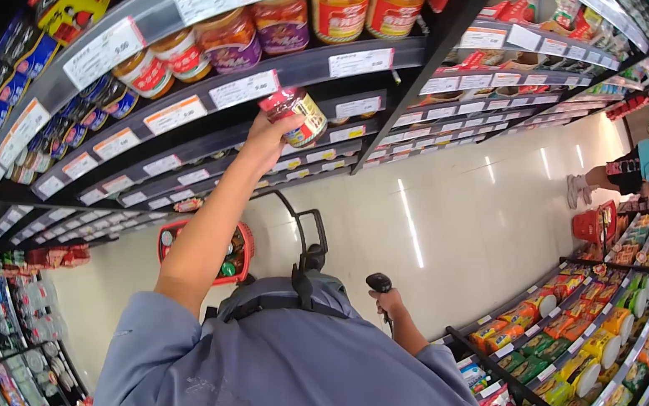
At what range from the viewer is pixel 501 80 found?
1.495 feet

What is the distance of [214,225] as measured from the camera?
357 mm

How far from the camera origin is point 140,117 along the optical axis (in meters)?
0.29

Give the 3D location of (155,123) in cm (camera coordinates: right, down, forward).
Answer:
(-25.4, -11.7, 30.9)

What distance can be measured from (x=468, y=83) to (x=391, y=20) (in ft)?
1.02

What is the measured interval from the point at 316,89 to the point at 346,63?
0.14 m

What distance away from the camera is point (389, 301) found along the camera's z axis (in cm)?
65.0

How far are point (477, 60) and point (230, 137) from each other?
1.746 feet

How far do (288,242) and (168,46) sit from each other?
1271 mm

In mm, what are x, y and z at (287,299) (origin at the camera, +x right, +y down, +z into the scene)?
(-61, 162, 407)

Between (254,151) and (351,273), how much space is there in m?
1.09

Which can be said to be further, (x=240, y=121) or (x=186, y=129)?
(x=240, y=121)

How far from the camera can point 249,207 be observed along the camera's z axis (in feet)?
4.53

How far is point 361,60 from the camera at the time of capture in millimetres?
321

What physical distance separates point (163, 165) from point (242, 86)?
12.14 inches

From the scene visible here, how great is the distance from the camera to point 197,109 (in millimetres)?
318

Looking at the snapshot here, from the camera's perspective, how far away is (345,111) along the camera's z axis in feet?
1.63

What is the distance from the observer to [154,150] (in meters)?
0.44

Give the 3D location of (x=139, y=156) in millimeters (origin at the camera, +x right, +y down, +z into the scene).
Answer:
(-397, -97, 441)
